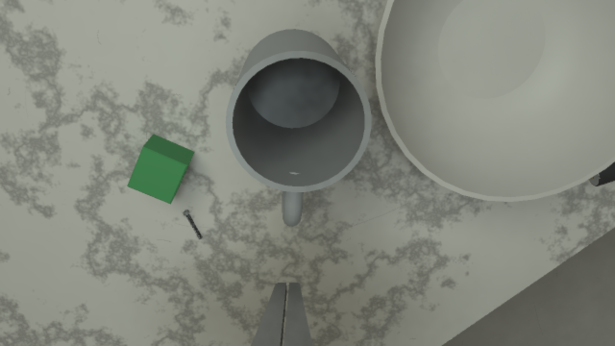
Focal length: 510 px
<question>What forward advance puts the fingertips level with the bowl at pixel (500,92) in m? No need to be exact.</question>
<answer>0.18 m</answer>
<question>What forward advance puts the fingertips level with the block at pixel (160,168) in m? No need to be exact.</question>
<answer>0.14 m</answer>
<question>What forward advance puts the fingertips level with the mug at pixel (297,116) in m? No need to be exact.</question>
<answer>0.17 m</answer>
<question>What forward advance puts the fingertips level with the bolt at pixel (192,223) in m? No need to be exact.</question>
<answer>0.17 m</answer>
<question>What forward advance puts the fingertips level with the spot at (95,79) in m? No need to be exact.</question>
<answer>0.17 m</answer>
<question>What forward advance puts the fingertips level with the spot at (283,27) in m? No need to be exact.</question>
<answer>0.18 m</answer>
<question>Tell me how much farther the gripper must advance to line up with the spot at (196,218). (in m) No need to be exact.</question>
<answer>0.18 m</answer>
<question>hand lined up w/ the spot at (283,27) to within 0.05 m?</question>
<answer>no</answer>
